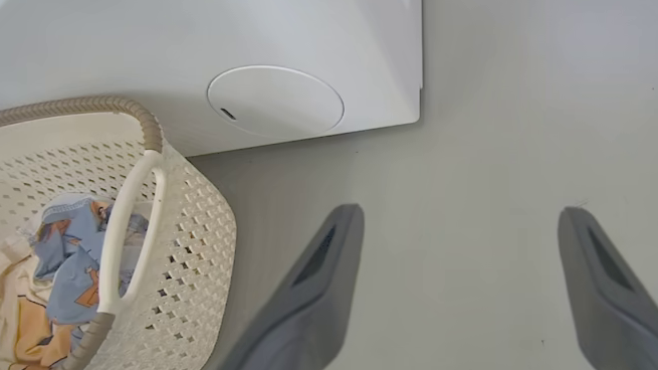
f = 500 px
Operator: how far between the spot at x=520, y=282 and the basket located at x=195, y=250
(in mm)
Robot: 247 millimetres
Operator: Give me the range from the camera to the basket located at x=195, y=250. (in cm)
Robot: The basket located at x=195, y=250 sits about 41.1 centimetres away.
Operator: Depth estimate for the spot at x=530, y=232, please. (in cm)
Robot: Looks like 37.6 centimetres.
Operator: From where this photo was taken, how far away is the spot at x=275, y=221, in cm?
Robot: Approximately 48.0 centimetres.
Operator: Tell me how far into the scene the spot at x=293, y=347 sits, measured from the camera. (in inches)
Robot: 2.9 inches, roughly.
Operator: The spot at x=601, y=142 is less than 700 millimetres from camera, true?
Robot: yes
